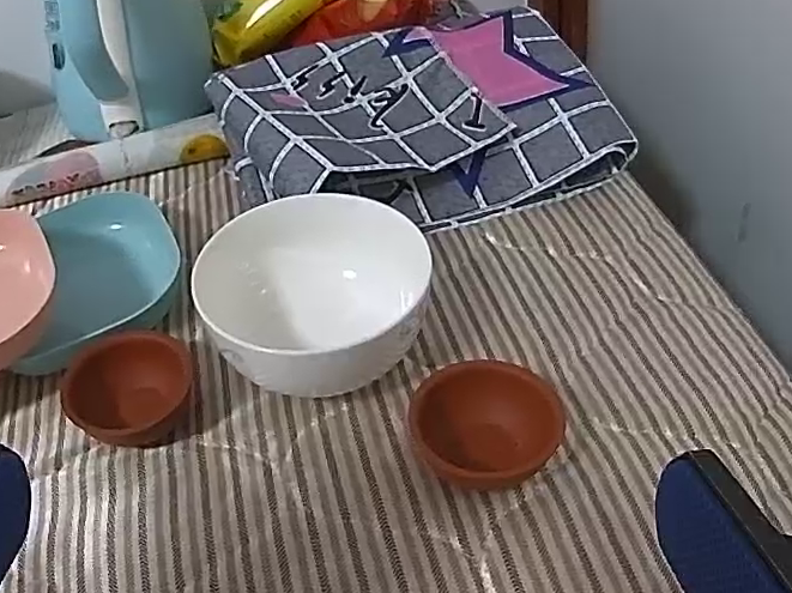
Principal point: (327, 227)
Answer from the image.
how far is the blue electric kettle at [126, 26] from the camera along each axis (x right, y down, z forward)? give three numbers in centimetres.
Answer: [-17.0, -16.6, 54.0]
